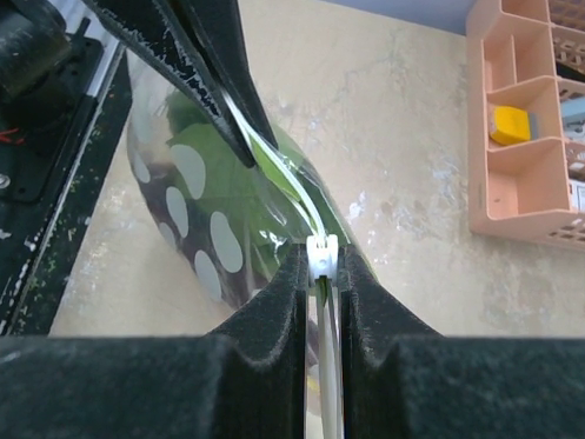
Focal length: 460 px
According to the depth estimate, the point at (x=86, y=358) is 35 millimetres from the camera.
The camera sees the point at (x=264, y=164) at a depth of 155 millimetres.
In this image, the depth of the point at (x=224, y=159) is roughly 196 millimetres.
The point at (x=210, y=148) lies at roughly 203 millimetres from the camera.
